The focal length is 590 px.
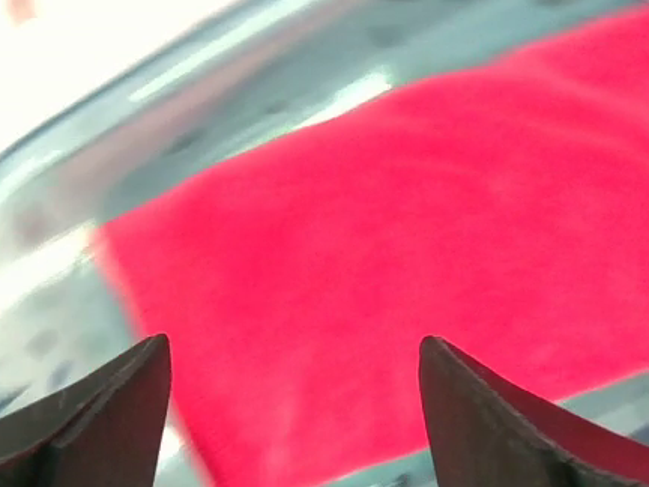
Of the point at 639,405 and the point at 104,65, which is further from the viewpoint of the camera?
the point at 639,405

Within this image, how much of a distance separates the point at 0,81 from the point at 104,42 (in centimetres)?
5.2

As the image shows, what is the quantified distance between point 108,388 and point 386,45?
0.211 m

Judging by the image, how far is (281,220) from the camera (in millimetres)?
256

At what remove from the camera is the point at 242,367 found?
10.47 inches

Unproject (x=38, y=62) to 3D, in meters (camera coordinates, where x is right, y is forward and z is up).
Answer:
(-0.131, 0.268, 0.083)

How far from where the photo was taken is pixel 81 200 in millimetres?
275

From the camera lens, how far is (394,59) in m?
0.268

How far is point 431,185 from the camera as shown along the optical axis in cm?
25.9

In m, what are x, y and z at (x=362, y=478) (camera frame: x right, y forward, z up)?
(0.019, 0.297, -0.120)

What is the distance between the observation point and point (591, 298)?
10.50 inches

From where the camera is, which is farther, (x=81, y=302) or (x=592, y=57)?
(x=81, y=302)

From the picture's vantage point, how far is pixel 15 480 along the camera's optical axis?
0.066 meters

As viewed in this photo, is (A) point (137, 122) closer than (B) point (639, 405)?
Yes

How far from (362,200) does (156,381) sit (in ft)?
0.479

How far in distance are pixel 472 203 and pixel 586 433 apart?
0.598 ft

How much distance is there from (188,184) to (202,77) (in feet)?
0.168

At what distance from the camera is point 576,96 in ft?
0.854

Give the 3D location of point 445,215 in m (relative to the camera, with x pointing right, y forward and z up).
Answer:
(0.052, 0.261, 0.012)

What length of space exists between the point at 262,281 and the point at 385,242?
2.23 inches

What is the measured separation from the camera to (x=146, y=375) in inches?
4.83
